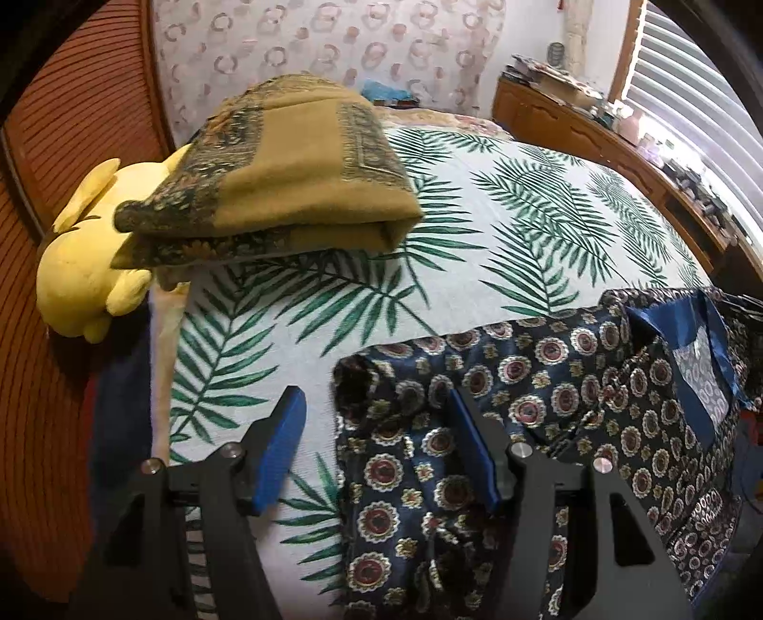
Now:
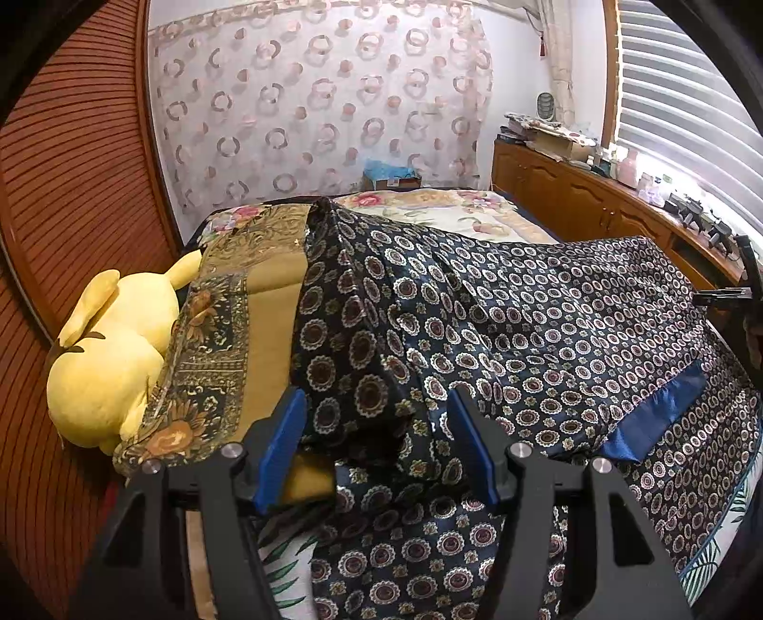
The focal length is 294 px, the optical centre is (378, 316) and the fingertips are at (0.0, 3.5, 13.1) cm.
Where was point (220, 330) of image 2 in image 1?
[235, 133]
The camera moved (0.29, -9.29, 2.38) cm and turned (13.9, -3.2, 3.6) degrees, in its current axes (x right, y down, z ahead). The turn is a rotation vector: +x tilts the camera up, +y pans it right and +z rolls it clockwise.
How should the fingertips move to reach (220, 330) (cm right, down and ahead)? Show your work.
Match in image 1: (235, 133)
Lens distortion: too large to triangulate
Depth by eye ≈ 17.1 cm
Right of the camera ≈ -10.3 cm
Down from the camera ≈ 0.9 cm
From the fingertips = (right, down, depth) − fingertips = (-10.3, 0.9, 17.1) − (0.0, 3.5, 13.1) = (-10.3, -2.6, 4.0) cm
Would the fingertips close on that exact spot? no
